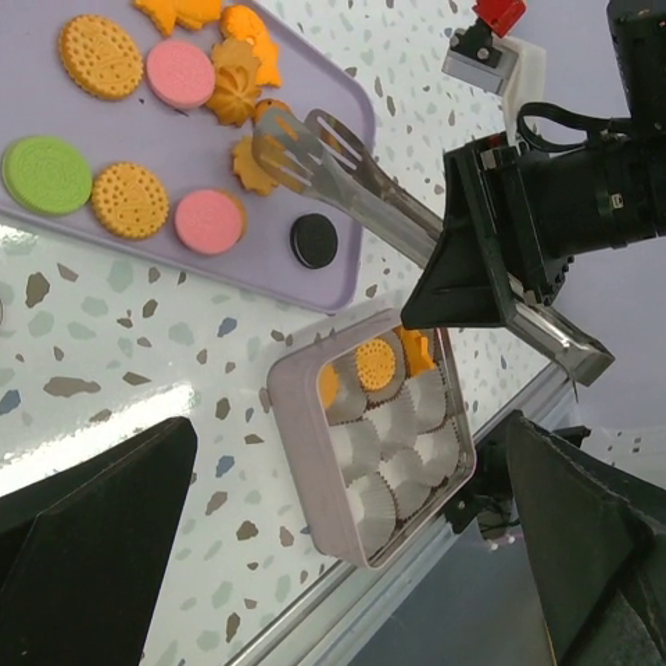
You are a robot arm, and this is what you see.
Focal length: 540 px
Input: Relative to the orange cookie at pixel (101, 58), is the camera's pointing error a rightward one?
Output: yes
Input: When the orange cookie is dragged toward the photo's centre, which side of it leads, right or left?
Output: right
